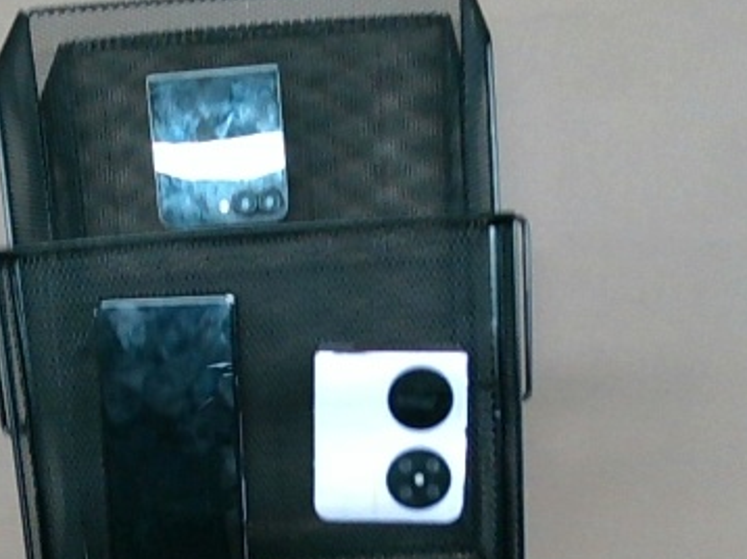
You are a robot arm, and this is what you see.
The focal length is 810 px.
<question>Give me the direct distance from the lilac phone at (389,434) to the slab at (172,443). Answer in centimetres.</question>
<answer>Approximately 10.9 centimetres</answer>
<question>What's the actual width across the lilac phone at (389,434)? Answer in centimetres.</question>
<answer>Approximately 7.5 centimetres</answer>
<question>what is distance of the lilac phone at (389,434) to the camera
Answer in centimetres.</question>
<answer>Approximately 39.6 centimetres</answer>
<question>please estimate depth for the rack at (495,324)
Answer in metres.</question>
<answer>Approximately 0.407 metres</answer>
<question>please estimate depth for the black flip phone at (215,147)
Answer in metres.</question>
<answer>Approximately 0.451 metres</answer>
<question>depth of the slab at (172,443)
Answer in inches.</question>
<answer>Approximately 16.1 inches</answer>
